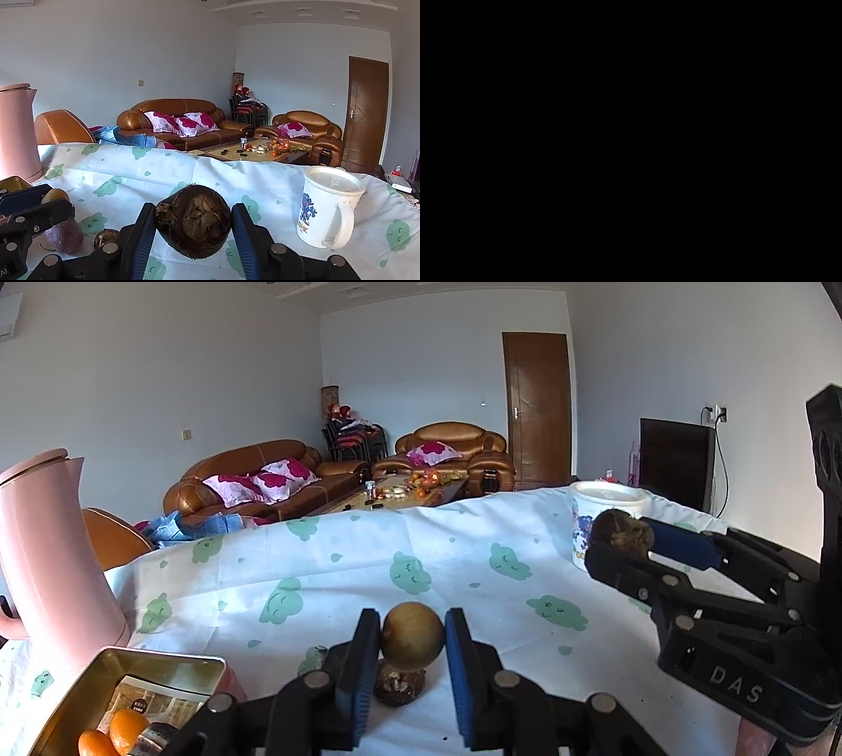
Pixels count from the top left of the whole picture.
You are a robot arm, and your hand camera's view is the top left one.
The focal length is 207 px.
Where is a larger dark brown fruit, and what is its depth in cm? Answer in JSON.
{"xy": [194, 221], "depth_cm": 10.4}
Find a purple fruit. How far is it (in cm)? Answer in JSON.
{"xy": [64, 237], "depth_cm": 19.1}
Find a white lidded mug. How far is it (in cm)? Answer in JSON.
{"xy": [328, 209], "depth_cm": 21.1}
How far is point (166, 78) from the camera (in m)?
3.19
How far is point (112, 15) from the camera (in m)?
2.25
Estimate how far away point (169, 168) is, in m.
0.41
